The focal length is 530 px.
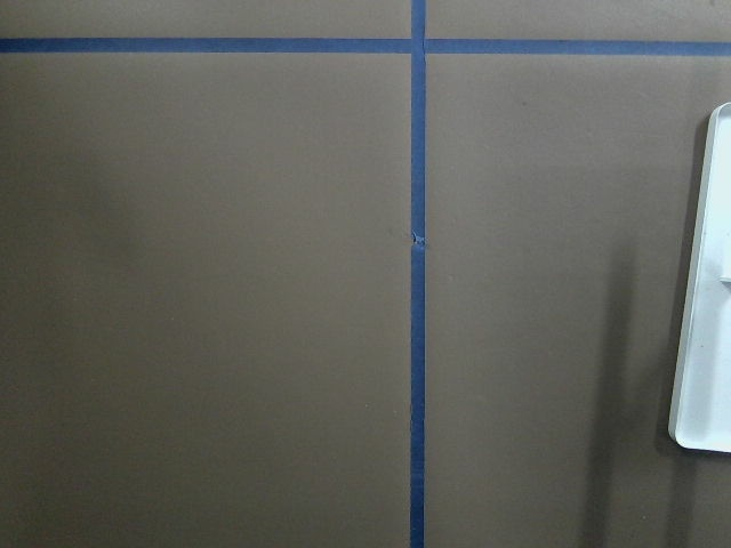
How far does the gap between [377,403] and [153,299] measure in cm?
17.1

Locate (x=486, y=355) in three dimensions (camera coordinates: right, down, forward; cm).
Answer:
(8.4, 5.5, 37.2)

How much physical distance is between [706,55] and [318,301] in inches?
12.57

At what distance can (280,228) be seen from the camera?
36.6cm

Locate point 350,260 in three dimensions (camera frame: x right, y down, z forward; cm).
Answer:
(-1.1, -1.1, 36.8)

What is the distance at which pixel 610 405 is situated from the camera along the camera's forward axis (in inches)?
14.73

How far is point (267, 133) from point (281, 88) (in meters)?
0.032

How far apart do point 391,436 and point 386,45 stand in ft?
0.889

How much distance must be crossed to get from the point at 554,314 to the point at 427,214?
0.371ft

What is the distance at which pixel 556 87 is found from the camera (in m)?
0.366

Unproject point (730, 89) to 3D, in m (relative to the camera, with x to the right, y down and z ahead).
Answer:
(0.254, -0.131, 0.367)

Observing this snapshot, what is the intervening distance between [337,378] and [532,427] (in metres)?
0.142

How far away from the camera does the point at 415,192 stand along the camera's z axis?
367 mm

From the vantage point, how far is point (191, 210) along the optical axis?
36.5 centimetres

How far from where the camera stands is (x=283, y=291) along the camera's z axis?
36.8cm

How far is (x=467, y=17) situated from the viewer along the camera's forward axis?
1.192 ft

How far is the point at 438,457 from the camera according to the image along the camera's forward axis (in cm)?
37.4

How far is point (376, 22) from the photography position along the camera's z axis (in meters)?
0.362
